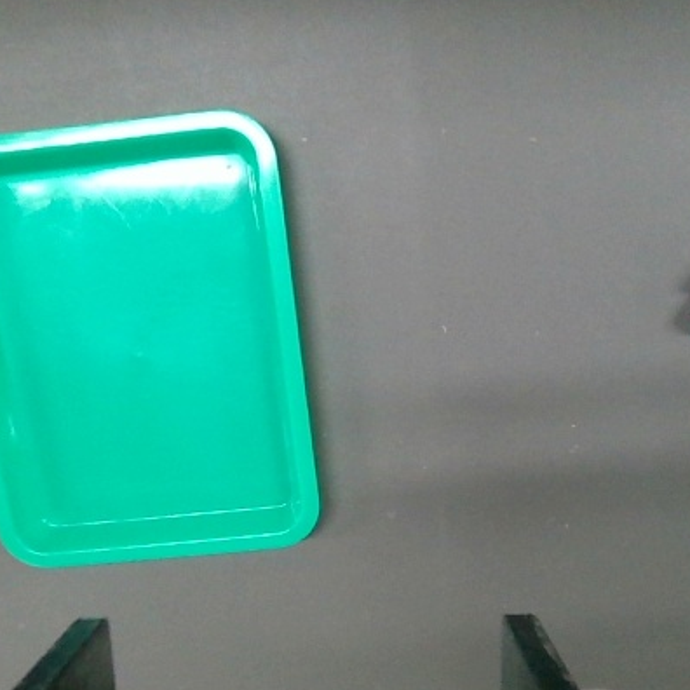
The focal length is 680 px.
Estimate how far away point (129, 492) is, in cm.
56.6
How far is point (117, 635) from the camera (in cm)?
60.1
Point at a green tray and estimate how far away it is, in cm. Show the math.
Position in the image: (108, 258)
Opposite edges: (89, 126), (141, 559)
Apparent size = sqrt((141 - 89)**2 + (559 - 126)**2) = 436 px
True size ~ 33.2 cm
Depth = focal length * true size / apparent size = 680 * 33.2 / 436 = 51.8 cm
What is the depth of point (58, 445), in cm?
55.7
